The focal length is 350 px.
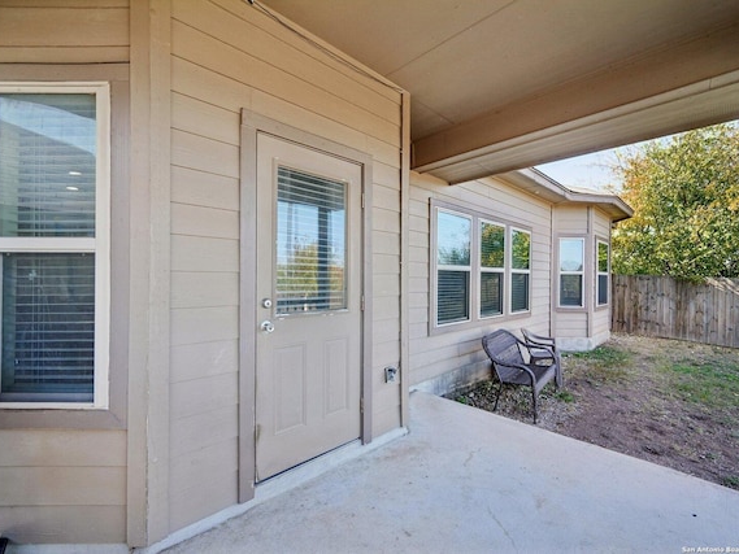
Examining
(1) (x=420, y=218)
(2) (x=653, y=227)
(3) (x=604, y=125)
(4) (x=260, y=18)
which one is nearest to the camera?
(4) (x=260, y=18)

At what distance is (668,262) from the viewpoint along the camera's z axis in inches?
328

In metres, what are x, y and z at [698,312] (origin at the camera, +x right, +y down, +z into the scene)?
(7.31, 0.79, 7.49)

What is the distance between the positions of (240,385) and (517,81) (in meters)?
2.69

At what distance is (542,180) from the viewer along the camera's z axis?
5.11 m

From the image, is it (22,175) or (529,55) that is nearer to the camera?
(22,175)

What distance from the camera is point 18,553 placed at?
1.49 meters

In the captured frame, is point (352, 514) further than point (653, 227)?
No

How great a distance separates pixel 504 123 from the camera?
2803mm

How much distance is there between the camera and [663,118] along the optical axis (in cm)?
236

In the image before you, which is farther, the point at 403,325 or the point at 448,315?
the point at 448,315

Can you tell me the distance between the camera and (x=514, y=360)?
181 inches

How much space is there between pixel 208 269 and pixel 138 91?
0.82 m

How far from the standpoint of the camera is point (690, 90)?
2.00 meters

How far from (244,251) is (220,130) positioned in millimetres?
605

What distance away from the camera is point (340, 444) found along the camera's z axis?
2.26 m

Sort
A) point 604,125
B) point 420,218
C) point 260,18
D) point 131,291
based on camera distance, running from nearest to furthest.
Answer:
point 131,291
point 260,18
point 604,125
point 420,218

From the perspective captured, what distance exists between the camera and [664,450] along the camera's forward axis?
2900 millimetres

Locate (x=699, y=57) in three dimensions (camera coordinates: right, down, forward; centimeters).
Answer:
(189, -126, 193)

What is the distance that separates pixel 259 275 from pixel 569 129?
8.05 ft

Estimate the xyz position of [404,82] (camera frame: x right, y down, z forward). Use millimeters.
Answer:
(263, -1435, 2546)

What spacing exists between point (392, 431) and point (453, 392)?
1.98m

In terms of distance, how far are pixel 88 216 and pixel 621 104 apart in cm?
309
